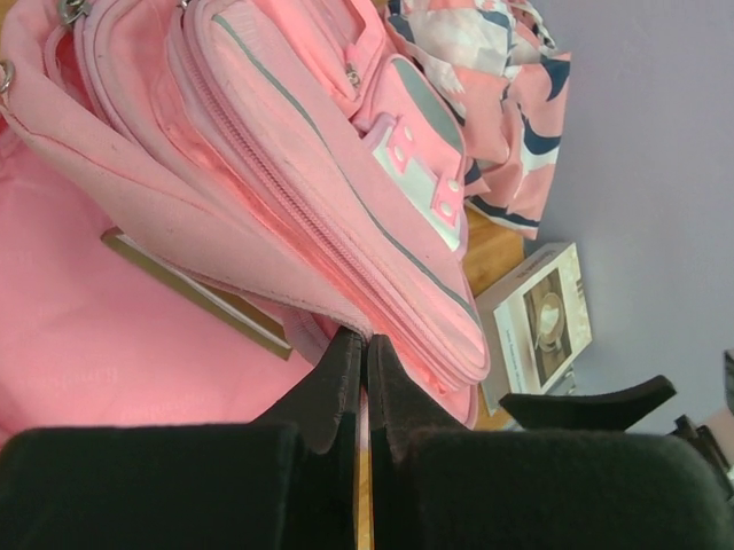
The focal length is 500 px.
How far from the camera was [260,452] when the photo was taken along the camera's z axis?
0.033 meters

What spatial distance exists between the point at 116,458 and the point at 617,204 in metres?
0.710

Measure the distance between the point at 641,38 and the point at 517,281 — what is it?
31.0 cm

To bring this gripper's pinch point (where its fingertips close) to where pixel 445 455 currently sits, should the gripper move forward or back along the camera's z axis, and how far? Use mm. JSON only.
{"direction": "back", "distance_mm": 116}

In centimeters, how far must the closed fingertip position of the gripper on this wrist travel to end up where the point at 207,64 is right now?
9.5

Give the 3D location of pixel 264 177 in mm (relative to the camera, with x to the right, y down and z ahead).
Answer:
(-31, -29, 148)

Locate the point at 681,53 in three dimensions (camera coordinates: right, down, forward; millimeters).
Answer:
(345, -244, 540)

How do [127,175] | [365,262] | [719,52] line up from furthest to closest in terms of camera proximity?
1. [719,52]
2. [365,262]
3. [127,175]

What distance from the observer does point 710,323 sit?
24.07 inches

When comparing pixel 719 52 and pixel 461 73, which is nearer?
pixel 461 73

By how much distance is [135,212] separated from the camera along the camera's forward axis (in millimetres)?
135

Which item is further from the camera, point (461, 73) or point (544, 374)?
point (544, 374)

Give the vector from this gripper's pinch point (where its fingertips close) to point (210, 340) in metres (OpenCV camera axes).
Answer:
(-0.103, 0.024, 0.179)

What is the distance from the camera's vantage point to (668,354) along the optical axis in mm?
664

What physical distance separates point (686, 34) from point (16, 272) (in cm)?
65.1

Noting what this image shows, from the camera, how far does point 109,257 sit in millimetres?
291

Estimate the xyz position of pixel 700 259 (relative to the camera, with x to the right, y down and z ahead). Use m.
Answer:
(0.404, -0.019, 0.596)

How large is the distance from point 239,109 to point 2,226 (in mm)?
191

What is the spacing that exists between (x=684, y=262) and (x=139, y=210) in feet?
2.160

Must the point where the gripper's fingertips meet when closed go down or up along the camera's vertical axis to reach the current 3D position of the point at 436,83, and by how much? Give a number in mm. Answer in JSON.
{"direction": "up", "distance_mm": 190}

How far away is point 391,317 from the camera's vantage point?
15.8cm

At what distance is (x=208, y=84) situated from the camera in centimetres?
14.7

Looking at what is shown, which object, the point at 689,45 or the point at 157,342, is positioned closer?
the point at 157,342

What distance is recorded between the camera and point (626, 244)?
65.3 cm

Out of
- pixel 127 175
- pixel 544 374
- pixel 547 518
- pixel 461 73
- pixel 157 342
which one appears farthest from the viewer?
pixel 544 374

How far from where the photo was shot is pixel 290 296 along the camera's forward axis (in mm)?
137
